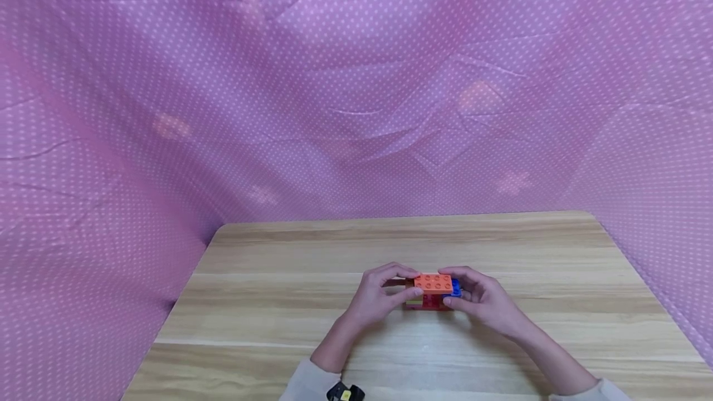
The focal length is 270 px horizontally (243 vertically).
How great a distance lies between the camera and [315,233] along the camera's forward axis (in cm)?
73.7

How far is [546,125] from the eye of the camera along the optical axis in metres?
0.51

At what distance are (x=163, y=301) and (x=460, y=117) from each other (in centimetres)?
77.6

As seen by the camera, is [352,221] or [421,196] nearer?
[421,196]

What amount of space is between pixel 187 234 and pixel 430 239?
2.027 feet

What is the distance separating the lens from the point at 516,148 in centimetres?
55.7

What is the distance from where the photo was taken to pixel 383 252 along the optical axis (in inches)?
26.38

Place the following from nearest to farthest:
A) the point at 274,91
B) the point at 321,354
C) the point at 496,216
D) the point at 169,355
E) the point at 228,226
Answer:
1. the point at 321,354
2. the point at 274,91
3. the point at 169,355
4. the point at 496,216
5. the point at 228,226

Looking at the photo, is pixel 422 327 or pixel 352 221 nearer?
pixel 422 327

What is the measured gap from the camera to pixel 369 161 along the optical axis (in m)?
0.60

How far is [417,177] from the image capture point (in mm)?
637

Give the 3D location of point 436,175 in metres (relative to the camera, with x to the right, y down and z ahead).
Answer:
(0.177, -0.067, 0.626)

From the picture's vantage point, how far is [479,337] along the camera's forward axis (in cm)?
49.3

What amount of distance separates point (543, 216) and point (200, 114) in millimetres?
825

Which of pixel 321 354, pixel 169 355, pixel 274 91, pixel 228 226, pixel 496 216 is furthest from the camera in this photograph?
pixel 228 226

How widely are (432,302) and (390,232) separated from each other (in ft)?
0.72

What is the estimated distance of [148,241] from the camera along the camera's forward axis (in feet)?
1.81

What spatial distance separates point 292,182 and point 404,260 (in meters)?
0.34

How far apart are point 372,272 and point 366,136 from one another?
11.42 inches

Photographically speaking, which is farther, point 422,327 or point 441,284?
point 422,327

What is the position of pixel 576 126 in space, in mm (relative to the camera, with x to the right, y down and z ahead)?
(408, -156, 507)

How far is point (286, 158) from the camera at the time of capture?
1.973ft

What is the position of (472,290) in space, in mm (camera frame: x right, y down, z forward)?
(203, 180, 488)
